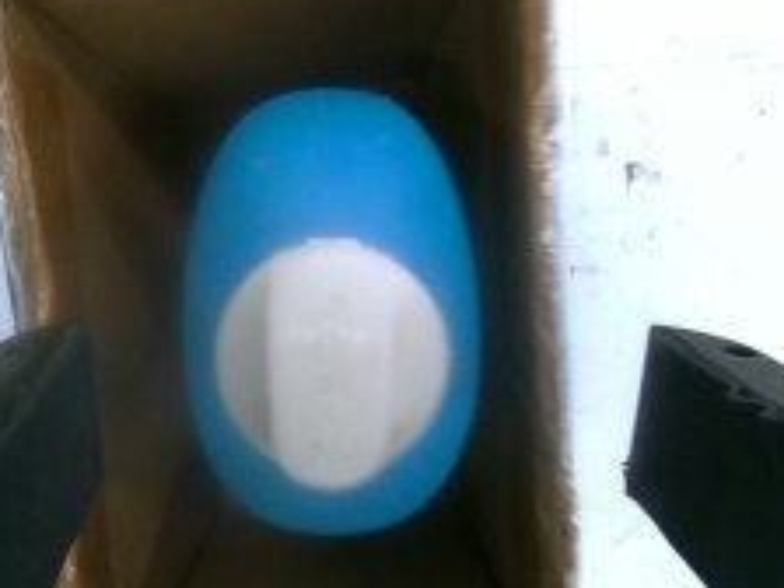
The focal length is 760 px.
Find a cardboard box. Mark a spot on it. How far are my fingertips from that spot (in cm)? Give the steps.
Where the fingertips would meet: at (356, 359), depth ≈ 11.2 cm
Cardboard box: at (176, 5), depth ≈ 15.5 cm
Forward = object depth - fingertip depth = 15.5 - 11.2 = 4.3 cm
Right of the fingertips ≈ -3.3 cm
Down from the fingertips ≈ -7.0 cm
Total distance = √(forward² + right² + down²) = √(4.3² + (-3.3)² + (-7.0)²) = 8.9 cm
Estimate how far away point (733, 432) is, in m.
0.08
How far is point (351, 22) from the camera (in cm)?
18.3
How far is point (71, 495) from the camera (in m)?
0.09
